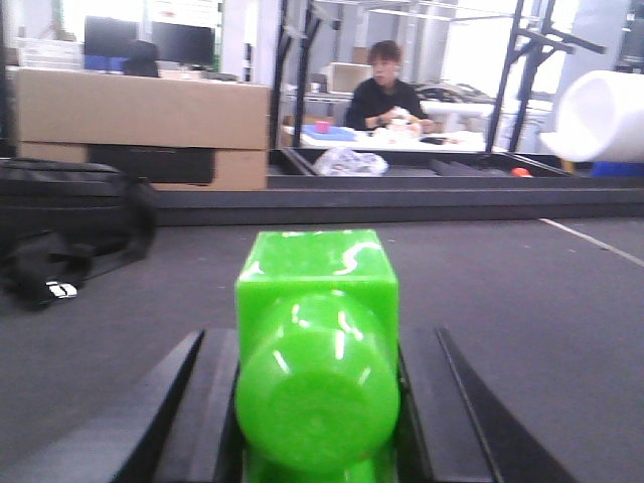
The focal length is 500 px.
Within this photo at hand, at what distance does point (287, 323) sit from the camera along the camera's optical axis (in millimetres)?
89

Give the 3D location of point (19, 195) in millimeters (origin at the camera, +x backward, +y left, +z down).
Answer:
(-764, 442, -35)

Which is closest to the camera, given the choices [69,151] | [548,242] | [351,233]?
[351,233]

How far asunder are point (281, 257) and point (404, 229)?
3.330 ft

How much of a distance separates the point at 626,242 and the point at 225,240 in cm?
90.0

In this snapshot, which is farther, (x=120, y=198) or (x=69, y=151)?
(x=69, y=151)

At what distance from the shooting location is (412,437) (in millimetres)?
83

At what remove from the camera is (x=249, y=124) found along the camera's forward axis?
99.2 centimetres

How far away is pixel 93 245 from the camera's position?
82.1 cm

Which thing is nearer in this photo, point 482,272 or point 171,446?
point 171,446

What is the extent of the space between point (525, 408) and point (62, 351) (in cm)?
53.7

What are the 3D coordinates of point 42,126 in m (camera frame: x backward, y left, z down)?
(-0.887, 0.472, -0.164)

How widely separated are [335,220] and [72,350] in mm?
619

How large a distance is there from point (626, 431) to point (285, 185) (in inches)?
36.08

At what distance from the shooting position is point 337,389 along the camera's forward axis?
84mm

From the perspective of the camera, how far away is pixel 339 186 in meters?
1.312

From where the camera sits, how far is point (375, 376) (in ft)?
0.283

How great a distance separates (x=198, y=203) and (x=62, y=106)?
0.292 metres

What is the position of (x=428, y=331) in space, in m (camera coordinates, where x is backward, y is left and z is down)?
(-0.107, -0.025, 0.024)

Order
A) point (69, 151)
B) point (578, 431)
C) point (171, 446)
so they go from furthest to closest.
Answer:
point (69, 151) → point (578, 431) → point (171, 446)

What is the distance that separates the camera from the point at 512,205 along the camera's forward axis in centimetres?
123.2

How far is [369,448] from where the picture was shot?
8.7 cm

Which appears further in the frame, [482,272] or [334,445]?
[482,272]
